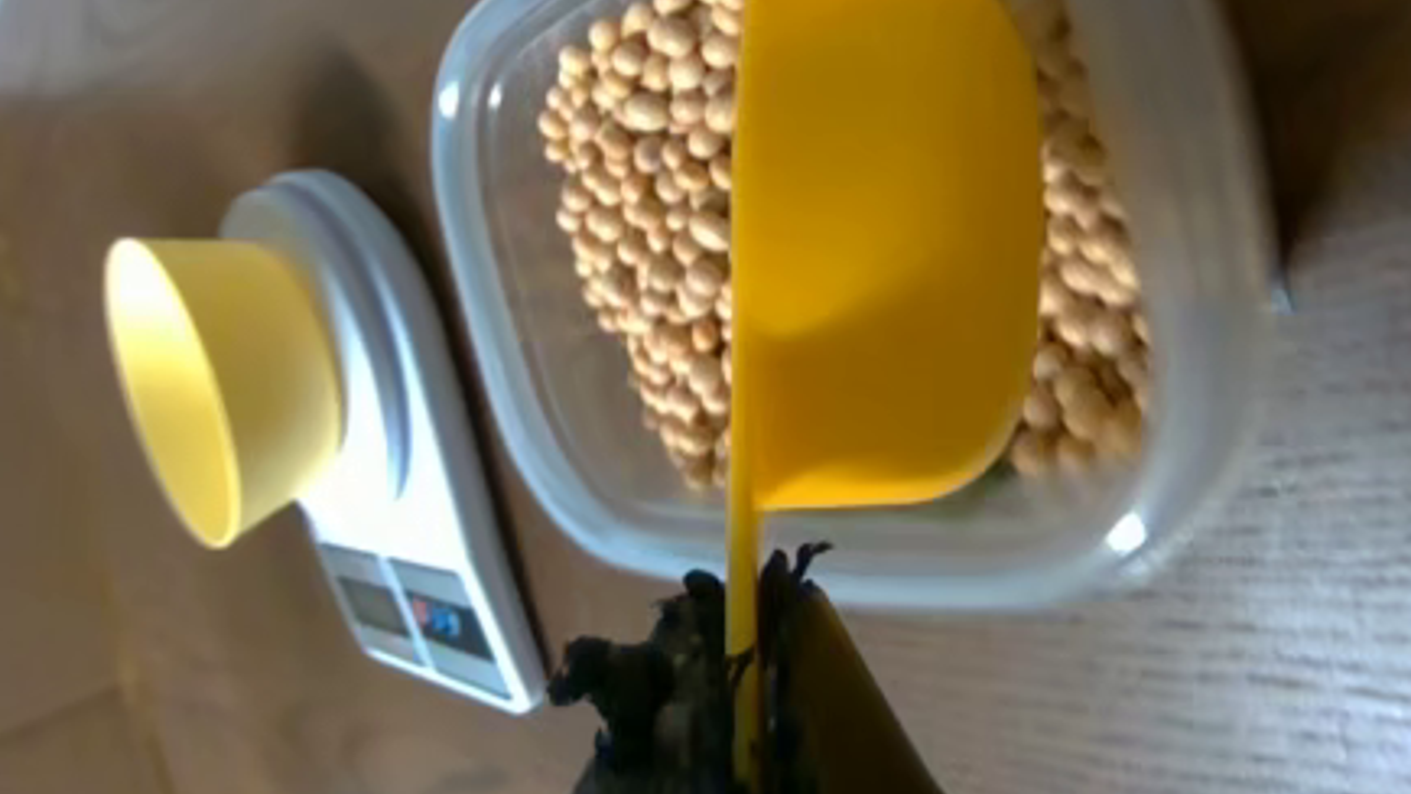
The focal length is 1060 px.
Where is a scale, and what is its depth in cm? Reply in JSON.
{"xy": [395, 502], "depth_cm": 40.7}
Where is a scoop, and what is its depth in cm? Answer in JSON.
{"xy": [889, 177], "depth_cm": 10.9}
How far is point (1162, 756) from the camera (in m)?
0.217
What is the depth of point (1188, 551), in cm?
20.2
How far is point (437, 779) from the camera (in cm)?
51.4
